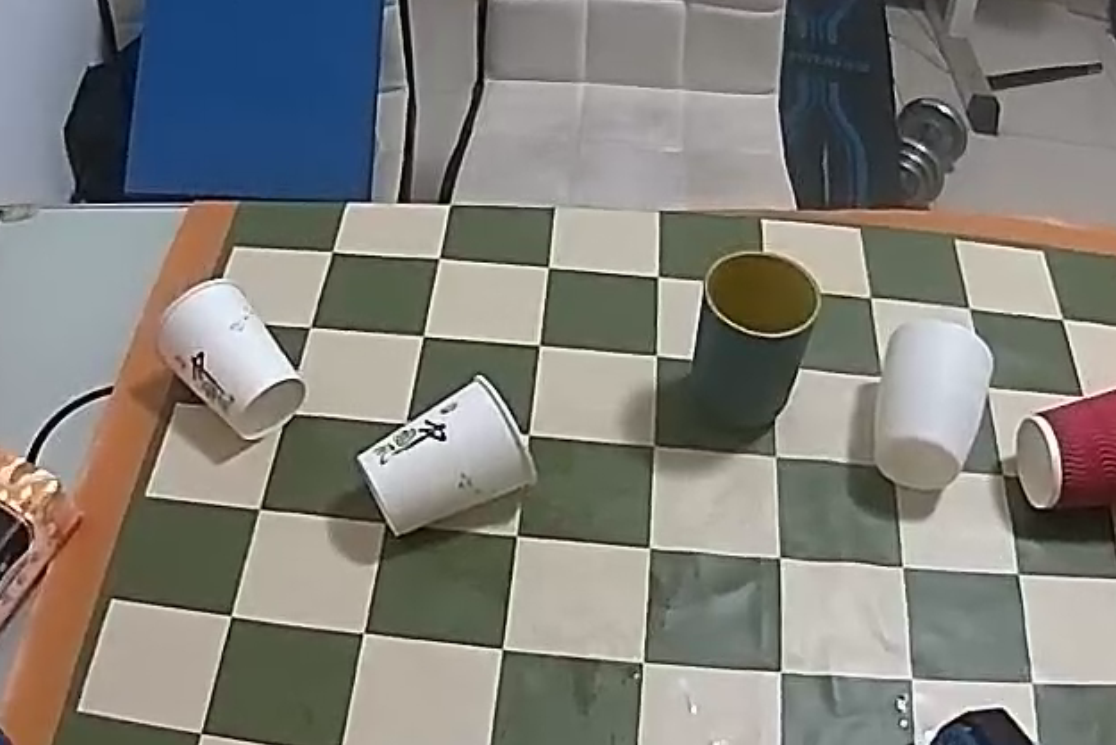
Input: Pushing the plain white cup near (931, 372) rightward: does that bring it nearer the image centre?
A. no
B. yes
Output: A. no
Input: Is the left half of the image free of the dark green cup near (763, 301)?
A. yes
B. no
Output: A. yes
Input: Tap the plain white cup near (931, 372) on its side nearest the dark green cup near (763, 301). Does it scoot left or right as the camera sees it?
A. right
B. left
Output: A. right
